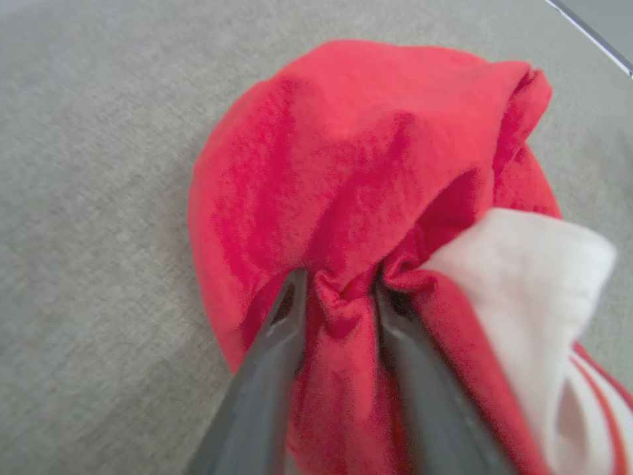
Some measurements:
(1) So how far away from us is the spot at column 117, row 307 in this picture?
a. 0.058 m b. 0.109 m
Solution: b
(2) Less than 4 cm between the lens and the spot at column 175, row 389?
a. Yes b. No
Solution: b
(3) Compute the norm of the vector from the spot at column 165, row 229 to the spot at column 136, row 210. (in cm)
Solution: 1.3 cm
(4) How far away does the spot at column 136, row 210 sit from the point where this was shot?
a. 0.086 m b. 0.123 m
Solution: b
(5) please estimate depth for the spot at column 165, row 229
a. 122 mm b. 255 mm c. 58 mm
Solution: a
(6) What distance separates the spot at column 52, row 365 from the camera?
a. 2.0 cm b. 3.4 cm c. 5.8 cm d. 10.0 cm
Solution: d
